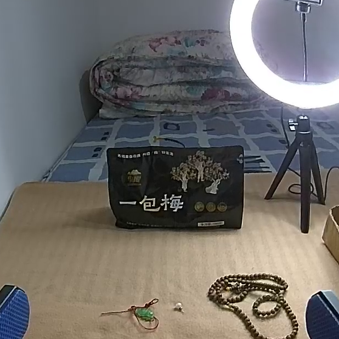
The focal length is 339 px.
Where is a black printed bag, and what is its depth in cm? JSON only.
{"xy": [177, 189], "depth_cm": 58.3}
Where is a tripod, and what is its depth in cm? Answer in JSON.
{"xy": [305, 30], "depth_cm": 47.6}
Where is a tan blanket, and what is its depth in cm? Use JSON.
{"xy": [65, 266], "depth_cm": 52.3}
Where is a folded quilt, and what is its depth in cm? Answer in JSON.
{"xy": [180, 74], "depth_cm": 125.3}
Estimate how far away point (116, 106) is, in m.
1.29
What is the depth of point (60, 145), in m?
1.06
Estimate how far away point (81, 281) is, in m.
0.49
